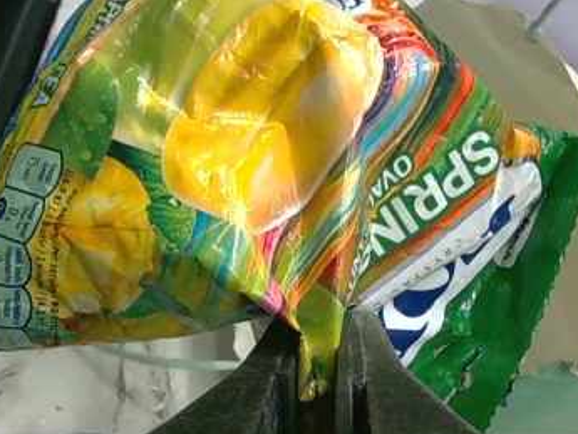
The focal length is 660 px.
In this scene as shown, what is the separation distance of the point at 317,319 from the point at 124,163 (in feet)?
0.140

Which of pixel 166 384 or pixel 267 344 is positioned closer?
pixel 267 344

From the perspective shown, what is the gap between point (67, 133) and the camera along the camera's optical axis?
0.118 m

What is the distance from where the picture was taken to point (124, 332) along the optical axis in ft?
0.405

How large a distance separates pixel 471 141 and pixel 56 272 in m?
0.086

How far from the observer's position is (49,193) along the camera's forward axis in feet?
0.384

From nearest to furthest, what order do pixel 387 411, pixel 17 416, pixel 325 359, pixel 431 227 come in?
1. pixel 387 411
2. pixel 325 359
3. pixel 431 227
4. pixel 17 416

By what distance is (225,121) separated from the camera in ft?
0.390

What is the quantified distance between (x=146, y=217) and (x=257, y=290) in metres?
0.022

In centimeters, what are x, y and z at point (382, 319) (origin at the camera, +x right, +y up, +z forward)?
(2.1, -2.2, 14.3)

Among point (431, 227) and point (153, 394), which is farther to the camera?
point (153, 394)

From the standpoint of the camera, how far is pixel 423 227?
0.138 metres

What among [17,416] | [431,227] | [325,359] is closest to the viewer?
[325,359]

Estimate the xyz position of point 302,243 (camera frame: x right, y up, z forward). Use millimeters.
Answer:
(3, -5, 117)

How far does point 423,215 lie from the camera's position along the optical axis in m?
0.137

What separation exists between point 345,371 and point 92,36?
76 millimetres

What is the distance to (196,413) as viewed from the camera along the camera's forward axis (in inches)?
3.50

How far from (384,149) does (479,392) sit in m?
0.068

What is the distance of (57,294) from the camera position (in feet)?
0.387

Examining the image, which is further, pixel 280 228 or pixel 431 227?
pixel 431 227

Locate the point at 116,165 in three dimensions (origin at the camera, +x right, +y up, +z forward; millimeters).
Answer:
(-29, 9, 115)

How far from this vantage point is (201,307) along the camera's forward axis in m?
0.115

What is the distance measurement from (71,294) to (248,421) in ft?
0.157
